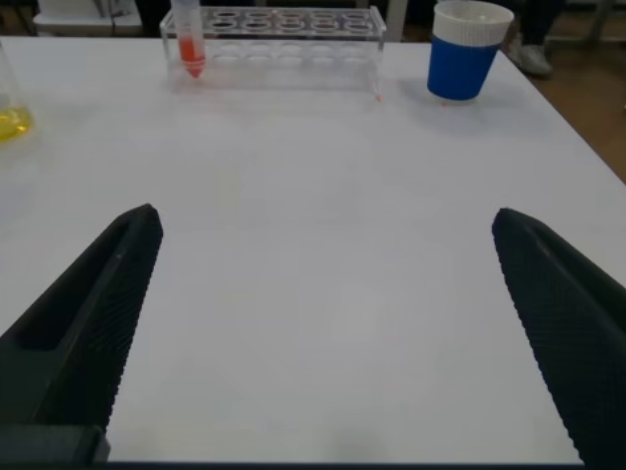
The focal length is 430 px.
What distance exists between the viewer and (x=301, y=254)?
1.028ft

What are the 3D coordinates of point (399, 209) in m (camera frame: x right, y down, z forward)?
(0.070, -0.021, 0.354)

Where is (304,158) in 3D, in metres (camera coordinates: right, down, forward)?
(-0.009, -0.071, 0.404)

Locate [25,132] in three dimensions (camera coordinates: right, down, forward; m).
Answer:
(-0.291, -0.104, 0.421)

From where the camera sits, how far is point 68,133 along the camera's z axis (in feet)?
1.390

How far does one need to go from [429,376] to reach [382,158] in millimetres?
221

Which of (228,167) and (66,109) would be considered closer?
(228,167)

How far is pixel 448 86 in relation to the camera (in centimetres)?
47.6

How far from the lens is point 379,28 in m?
0.470

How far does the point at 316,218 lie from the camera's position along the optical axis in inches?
13.48

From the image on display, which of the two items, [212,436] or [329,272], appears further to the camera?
[329,272]

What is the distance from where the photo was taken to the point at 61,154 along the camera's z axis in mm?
395

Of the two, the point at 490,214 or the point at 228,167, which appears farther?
the point at 228,167

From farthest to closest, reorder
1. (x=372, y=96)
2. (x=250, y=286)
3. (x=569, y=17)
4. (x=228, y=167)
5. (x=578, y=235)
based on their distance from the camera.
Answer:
(x=569, y=17)
(x=372, y=96)
(x=228, y=167)
(x=578, y=235)
(x=250, y=286)

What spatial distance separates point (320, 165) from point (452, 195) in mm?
119

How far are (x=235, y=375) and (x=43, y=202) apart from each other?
0.231 meters

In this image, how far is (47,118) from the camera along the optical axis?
44.4 cm

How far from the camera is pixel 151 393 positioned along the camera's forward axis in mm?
232

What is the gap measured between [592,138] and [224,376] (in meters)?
2.147

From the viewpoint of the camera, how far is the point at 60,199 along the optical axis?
1.142 feet

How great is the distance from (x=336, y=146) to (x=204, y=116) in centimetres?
14.9

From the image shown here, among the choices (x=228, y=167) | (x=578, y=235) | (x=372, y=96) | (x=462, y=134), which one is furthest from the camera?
(x=372, y=96)

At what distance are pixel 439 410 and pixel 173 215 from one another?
0.773 feet
